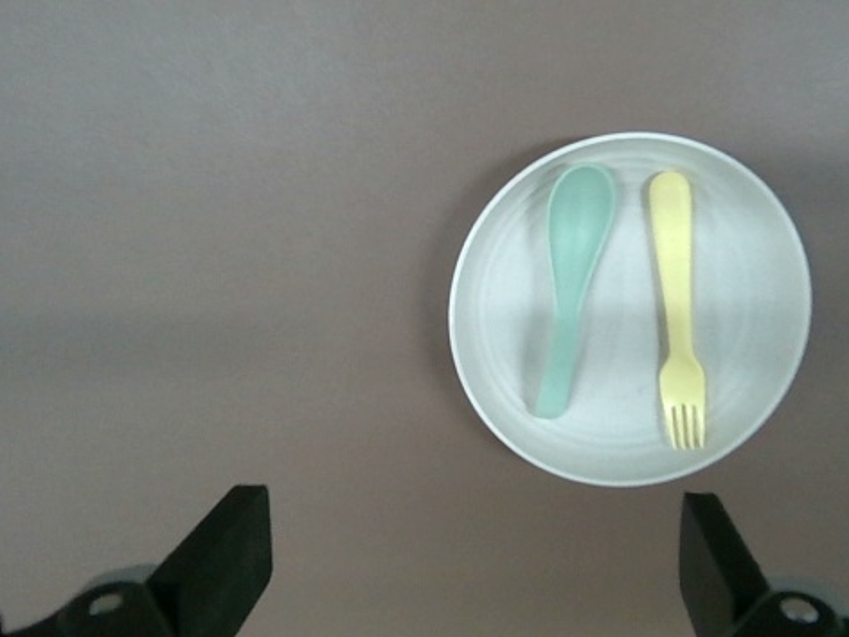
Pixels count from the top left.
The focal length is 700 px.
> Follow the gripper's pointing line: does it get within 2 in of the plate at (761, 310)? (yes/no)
no
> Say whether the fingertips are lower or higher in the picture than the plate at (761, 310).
lower
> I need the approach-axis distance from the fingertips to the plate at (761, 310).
9.5 in
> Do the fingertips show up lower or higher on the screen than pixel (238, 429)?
lower
